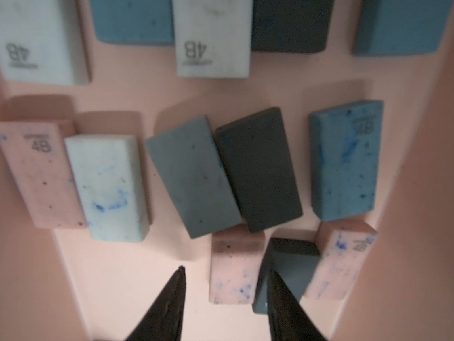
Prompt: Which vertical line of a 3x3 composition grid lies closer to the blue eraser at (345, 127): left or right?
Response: right

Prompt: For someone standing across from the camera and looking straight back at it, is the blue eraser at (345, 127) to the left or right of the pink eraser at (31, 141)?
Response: left

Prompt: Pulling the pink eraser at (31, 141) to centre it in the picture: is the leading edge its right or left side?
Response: right

